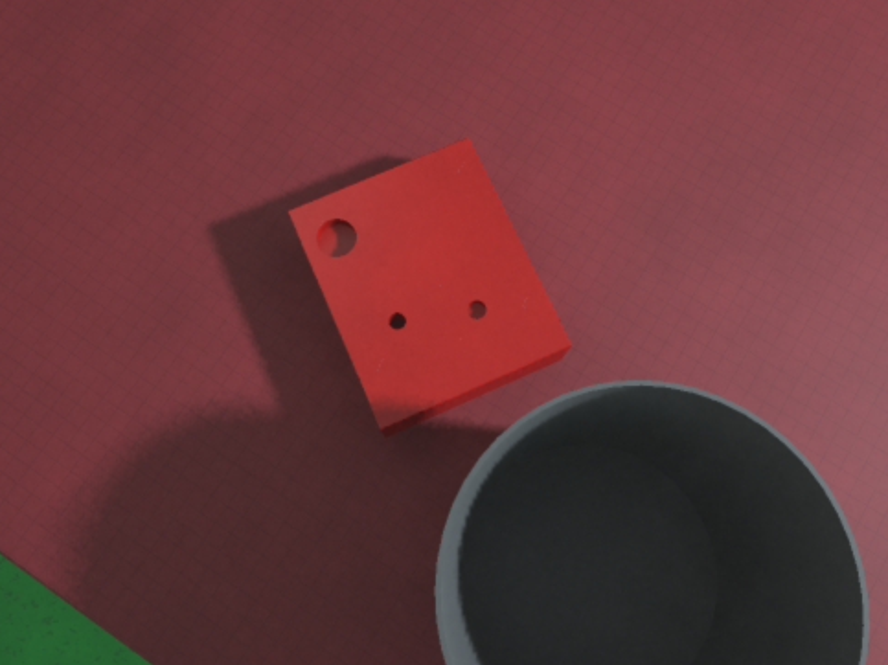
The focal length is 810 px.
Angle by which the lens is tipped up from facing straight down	13°
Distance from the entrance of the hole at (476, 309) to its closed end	5 mm
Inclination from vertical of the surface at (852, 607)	1°
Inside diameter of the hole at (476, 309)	9 mm
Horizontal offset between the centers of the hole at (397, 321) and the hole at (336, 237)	49 mm
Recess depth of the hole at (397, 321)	14 mm
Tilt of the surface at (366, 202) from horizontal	0°
